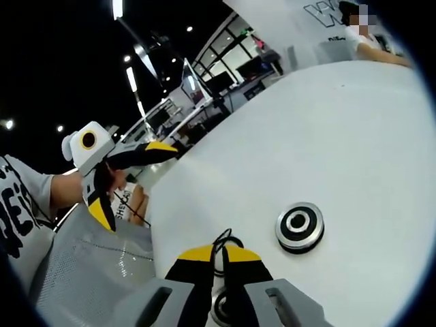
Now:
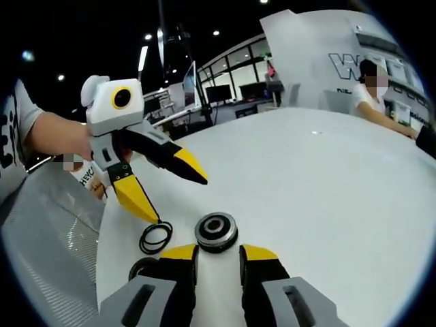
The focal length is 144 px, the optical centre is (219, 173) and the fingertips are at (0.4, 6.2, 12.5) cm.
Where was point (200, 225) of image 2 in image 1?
[281, 224]
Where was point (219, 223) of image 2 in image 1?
[303, 218]
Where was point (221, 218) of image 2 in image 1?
[305, 211]
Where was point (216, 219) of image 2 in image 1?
[300, 212]
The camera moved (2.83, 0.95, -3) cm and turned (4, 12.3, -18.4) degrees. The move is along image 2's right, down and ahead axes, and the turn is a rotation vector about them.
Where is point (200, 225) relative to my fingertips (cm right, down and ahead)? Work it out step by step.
Same point in image 1: (281, 224)
Lens distortion: too large to triangulate
Depth ≈ 14.0 cm
Right of the camera ≈ -2.0 cm
Down from the camera ≈ 5.4 cm
Offset = (right, down, depth) − fingertips = (-2.0, 5.4, 14.0) − (0.4, 6.2, 12.5) = (-2.4, -0.8, 1.5) cm
Between the fingers? maybe
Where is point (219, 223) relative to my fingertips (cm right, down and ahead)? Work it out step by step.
Same point in image 1: (303, 218)
Lens distortion: too large to triangulate
Depth ≈ 13.7 cm
Right of the camera ≈ -0.1 cm
Down from the camera ≈ 4.9 cm
Offset = (right, down, depth) − fingertips = (-0.1, 4.9, 13.7) − (0.4, 6.2, 12.5) = (-0.5, -1.3, 1.2) cm
Between the fingers? maybe
